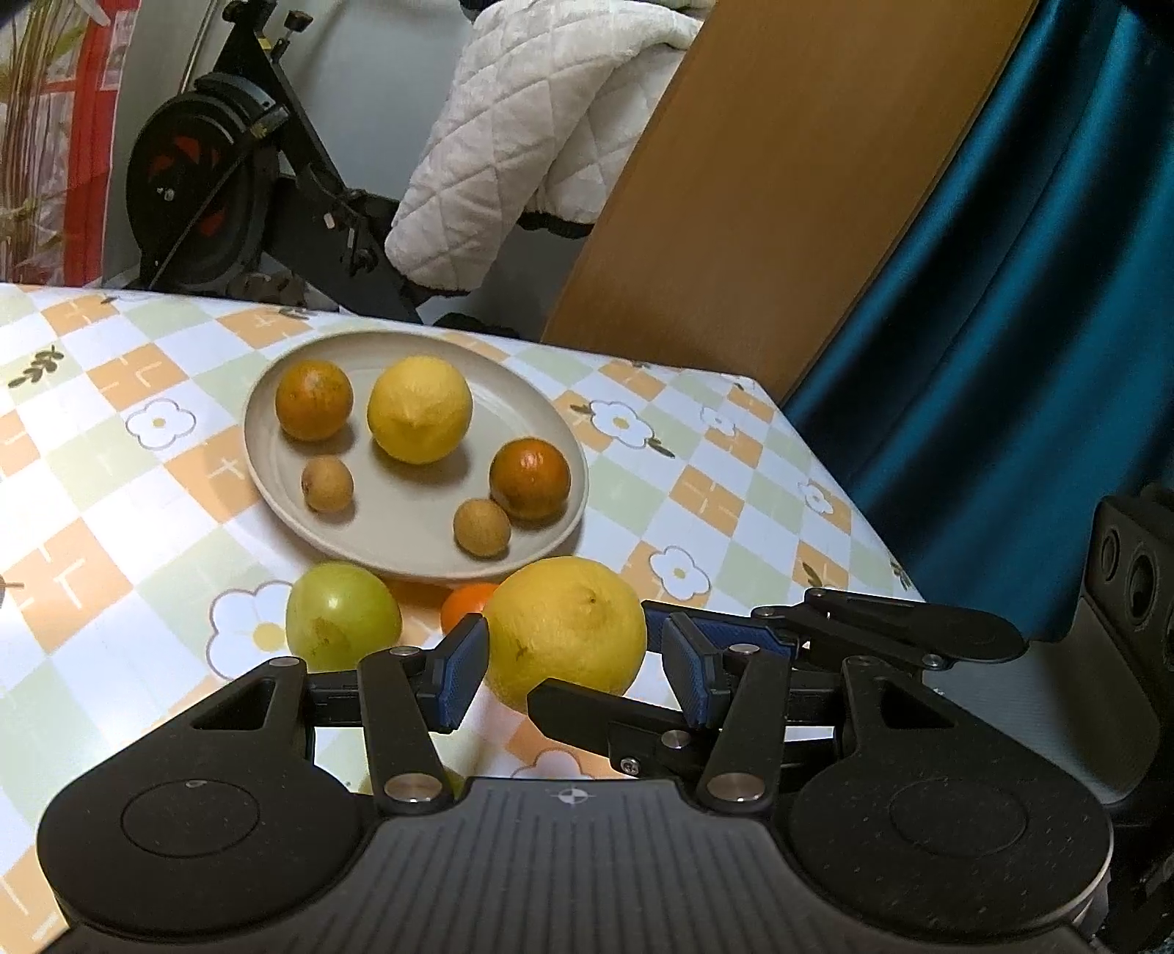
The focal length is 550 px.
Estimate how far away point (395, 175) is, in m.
1.055
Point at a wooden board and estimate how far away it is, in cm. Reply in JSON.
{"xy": [805, 127], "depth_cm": 44.7}
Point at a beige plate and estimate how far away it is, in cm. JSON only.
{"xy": [397, 528], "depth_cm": 26.5}
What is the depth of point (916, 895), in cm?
3.5
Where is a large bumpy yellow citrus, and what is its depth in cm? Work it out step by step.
Pixel: (422, 402)
Opposite edges: (403, 460), (437, 358)
Size in pixels = sqrt((437 - 403)^2 + (460 - 358)^2) = 108 px
Real size: about 5.6 cm
Depth = focal length * real size / size in pixels = 550 * 5.6 / 108 = 28.5 cm
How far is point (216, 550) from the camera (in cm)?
21.3
